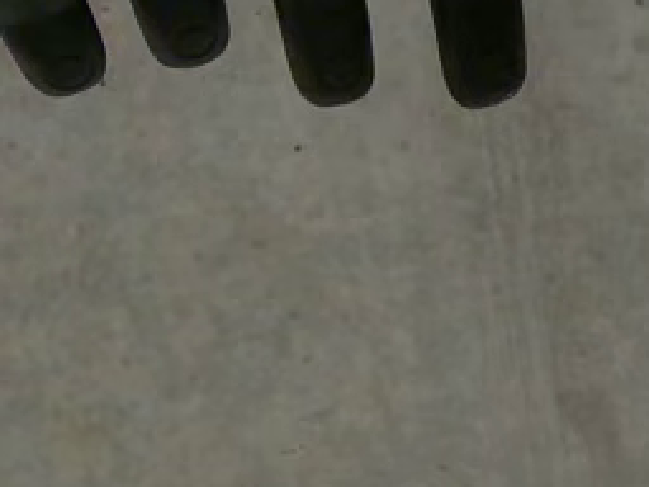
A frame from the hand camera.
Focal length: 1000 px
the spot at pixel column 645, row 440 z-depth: 69.1 centimetres
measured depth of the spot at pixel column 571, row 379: 68.4 centimetres
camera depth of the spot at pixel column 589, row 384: 68.5 centimetres
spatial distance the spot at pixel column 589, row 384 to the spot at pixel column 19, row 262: 38.4 centimetres
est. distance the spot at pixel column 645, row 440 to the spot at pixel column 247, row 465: 28.4 centimetres
